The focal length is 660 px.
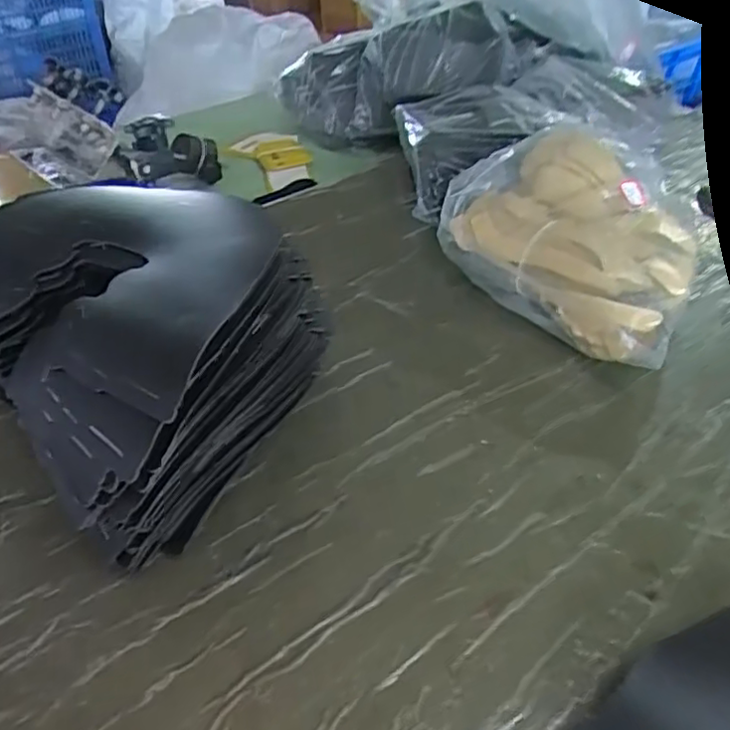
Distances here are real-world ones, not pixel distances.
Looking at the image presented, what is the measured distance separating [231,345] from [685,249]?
0.411 metres

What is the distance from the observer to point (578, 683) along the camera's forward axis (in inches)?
14.07

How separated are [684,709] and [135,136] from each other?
71.0 centimetres

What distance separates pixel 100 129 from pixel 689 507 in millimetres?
698

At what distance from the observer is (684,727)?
13.27 inches

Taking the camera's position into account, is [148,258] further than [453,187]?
No

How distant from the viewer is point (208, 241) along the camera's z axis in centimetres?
42.6

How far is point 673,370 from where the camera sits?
0.546m

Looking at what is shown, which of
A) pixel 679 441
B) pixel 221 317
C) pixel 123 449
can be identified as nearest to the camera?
pixel 123 449

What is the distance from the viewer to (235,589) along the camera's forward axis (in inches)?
15.78

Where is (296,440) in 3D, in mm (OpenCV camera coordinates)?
(-52, 57, 500)

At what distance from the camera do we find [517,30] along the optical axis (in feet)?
3.021

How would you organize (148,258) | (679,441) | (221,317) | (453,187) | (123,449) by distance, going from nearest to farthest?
1. (123,449)
2. (221,317)
3. (148,258)
4. (679,441)
5. (453,187)

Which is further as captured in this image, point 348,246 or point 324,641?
point 348,246

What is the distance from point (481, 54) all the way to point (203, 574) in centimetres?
75.9

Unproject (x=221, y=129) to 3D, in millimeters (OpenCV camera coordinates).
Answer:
(-228, -373, 1044)

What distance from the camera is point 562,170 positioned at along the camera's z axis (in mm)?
608

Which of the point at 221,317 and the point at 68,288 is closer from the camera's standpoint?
the point at 221,317

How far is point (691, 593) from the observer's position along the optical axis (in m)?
0.397

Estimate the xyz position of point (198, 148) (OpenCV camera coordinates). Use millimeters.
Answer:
(-223, -290, 883)

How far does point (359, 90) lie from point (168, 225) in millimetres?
598

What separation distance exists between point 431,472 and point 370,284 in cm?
23.7

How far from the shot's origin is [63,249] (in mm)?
443
